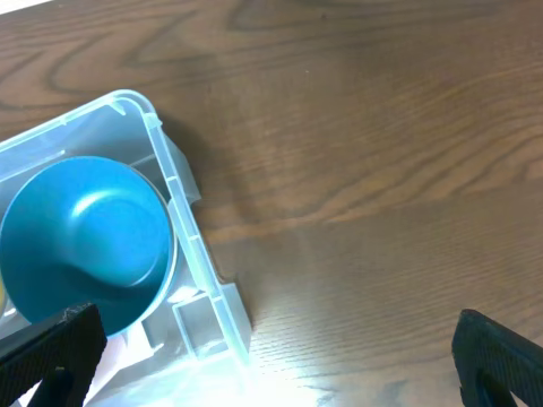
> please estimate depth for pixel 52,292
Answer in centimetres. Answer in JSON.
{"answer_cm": 36.0}
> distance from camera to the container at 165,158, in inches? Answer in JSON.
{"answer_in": 11.7}
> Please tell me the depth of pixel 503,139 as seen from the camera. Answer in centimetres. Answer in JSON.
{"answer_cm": 39.7}
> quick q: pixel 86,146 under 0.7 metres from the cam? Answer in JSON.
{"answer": true}
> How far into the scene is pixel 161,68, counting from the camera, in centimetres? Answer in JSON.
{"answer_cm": 44.3}
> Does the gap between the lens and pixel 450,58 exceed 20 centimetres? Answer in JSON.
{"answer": true}
